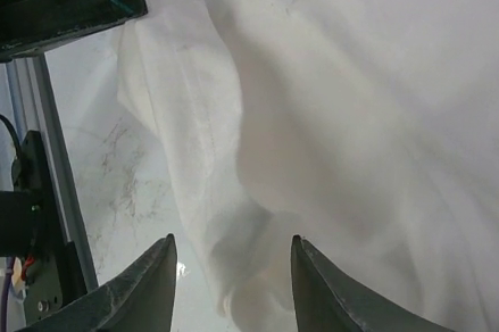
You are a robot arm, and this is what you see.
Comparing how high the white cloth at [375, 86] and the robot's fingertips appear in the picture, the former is higher.
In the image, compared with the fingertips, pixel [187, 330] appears lower.
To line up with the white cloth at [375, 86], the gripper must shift right.
